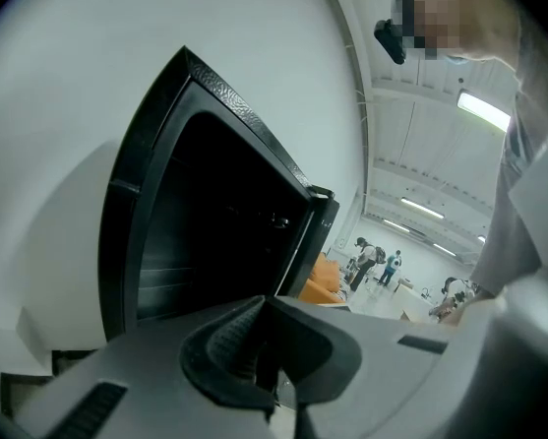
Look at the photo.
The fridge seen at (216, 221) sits 47.3 cm from the camera.
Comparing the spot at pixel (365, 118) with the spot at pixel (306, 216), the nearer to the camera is the spot at pixel (306, 216).
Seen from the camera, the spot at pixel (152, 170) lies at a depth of 8.3 cm.
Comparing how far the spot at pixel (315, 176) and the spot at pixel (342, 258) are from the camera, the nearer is the spot at pixel (315, 176).
